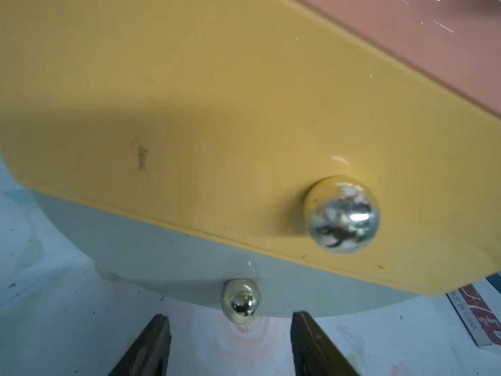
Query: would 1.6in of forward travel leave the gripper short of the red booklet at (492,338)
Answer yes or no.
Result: yes
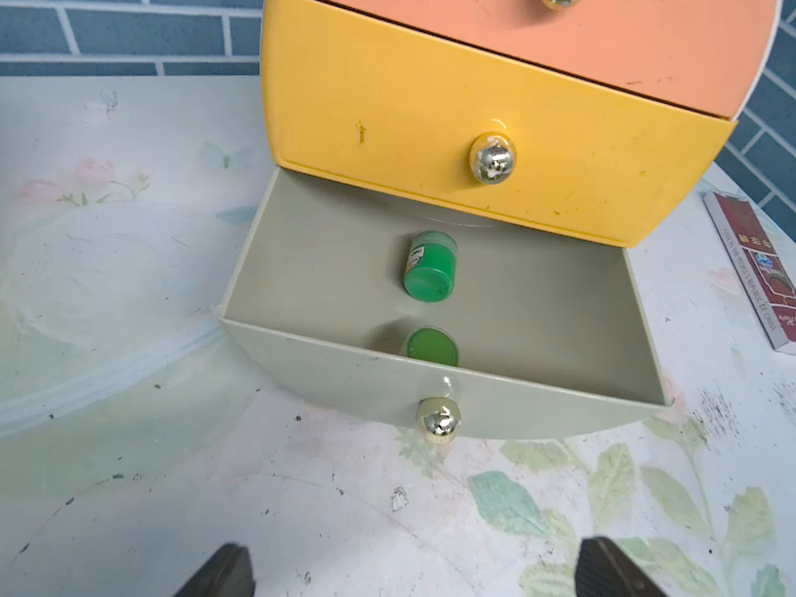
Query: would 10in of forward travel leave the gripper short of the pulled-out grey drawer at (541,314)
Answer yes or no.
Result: no
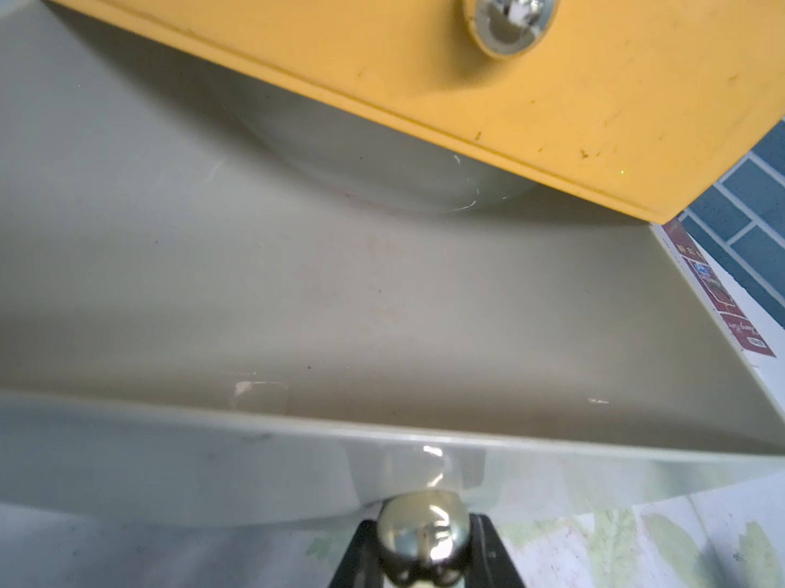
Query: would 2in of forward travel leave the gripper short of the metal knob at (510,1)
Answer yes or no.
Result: no
